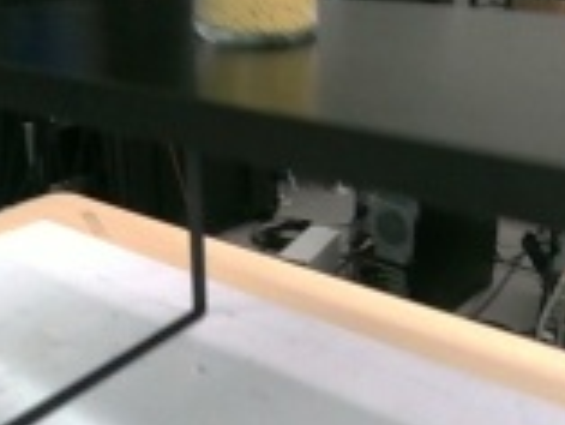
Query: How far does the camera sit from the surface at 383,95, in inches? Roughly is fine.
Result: Around 8 inches
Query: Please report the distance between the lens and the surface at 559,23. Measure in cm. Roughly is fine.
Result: Around 33 centimeters
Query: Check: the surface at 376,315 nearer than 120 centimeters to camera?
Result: Yep
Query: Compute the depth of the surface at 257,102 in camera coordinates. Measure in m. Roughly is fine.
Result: Around 0.21 meters
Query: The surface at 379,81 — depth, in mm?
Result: Around 230 millimeters
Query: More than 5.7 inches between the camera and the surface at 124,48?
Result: Yep
